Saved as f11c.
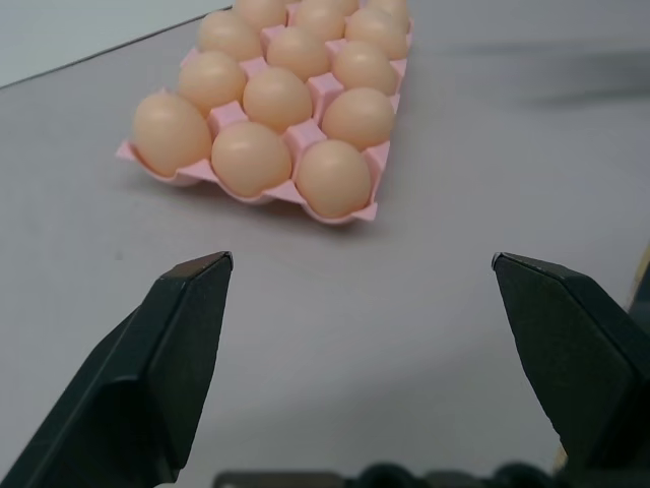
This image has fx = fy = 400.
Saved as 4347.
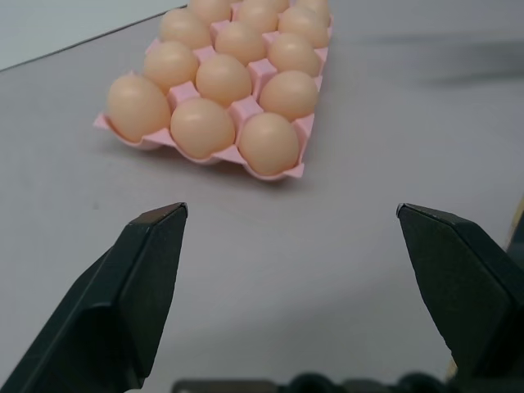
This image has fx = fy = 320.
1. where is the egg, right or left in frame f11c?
left
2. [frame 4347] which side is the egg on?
left
